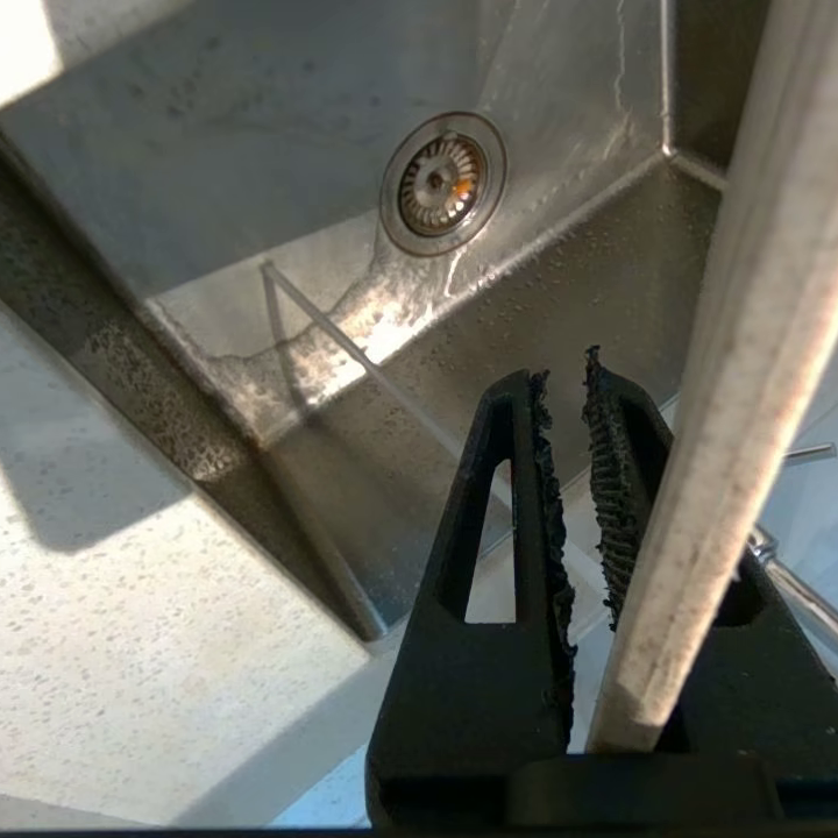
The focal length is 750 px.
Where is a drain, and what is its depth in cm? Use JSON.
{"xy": [445, 172], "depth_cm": 57.8}
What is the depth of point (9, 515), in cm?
26.4
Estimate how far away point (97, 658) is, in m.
0.33
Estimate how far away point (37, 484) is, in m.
0.26
